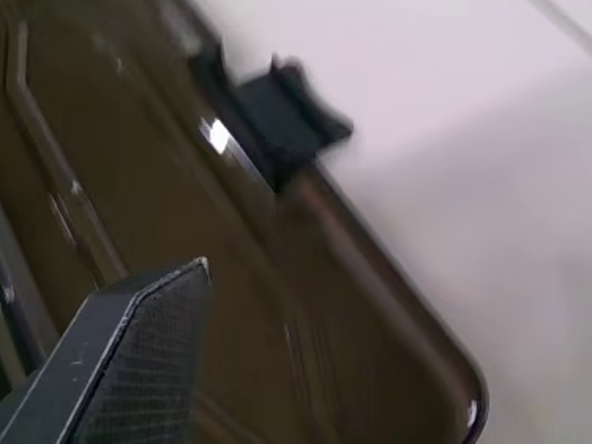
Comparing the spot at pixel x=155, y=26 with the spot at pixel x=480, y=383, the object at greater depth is the spot at pixel x=155, y=26.
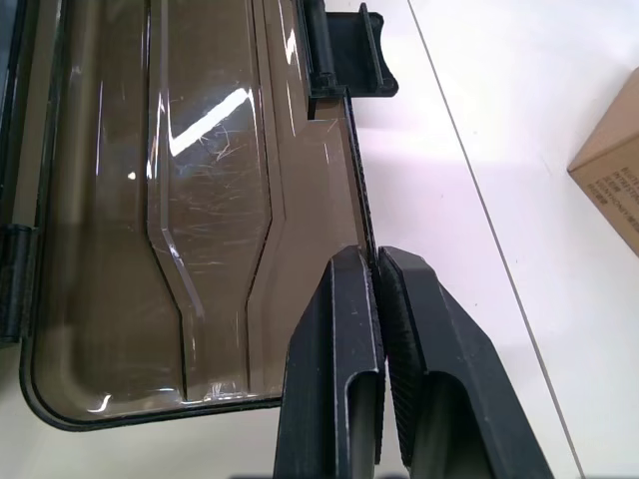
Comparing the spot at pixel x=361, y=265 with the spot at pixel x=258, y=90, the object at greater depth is the spot at pixel x=258, y=90.
